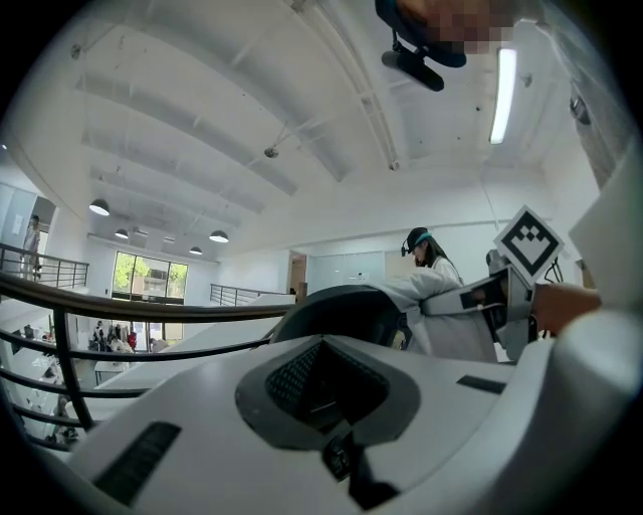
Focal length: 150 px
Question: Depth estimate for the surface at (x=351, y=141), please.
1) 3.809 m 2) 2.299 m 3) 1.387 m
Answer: 2)

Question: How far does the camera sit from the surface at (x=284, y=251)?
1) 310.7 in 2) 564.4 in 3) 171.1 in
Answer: 3)

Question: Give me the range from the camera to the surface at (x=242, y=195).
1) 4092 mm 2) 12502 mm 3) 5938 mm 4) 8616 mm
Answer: 1)

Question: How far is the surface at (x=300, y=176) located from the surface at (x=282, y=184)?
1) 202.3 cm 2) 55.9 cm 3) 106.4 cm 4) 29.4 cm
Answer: 2)

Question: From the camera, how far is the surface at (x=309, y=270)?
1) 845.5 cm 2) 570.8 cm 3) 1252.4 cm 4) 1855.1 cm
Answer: 2)

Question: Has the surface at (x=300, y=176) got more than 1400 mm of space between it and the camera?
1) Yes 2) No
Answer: 1)

